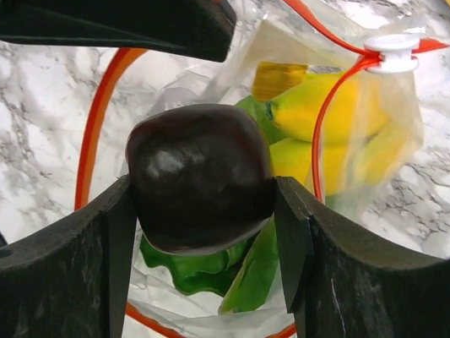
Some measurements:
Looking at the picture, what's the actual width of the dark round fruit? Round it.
5 centimeters.
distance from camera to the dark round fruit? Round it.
13 centimeters.
